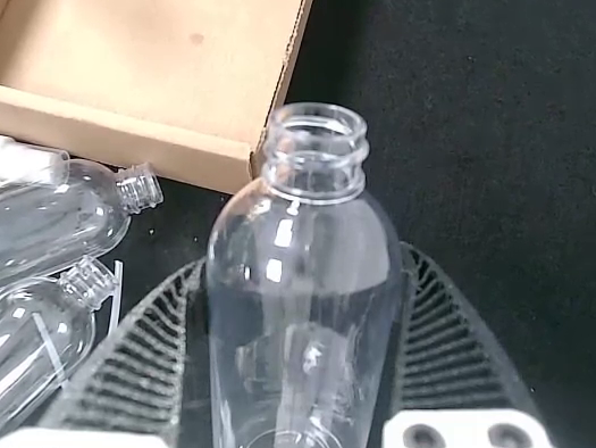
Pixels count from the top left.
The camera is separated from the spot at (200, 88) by 25.5 cm.
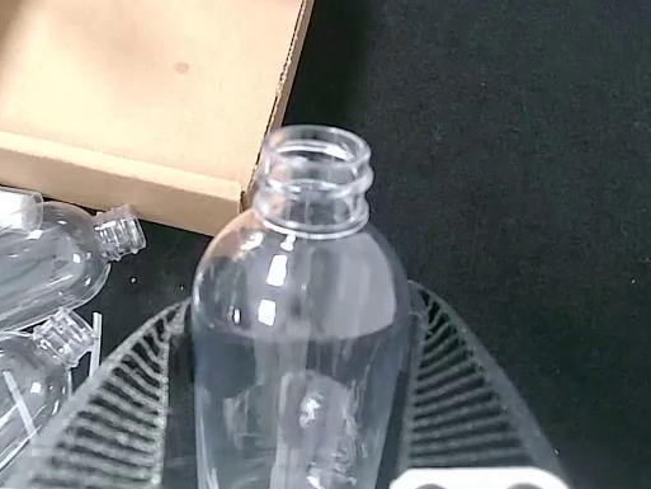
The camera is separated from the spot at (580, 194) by 25.3 cm.
